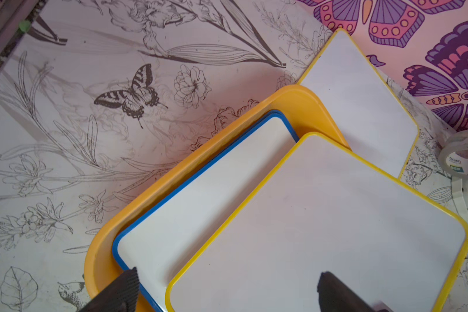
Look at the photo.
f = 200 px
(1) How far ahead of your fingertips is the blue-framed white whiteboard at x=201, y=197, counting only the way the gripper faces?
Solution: 154 millimeters
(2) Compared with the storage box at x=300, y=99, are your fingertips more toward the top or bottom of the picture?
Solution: bottom
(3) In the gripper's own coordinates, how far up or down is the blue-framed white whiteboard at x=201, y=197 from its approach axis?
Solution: 57 millimeters down
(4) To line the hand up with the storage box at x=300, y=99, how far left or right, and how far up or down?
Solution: 104 millimeters right and 46 millimeters up
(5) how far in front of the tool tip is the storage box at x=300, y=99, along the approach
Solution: 237 millimeters
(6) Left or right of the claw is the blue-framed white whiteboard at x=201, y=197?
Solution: left
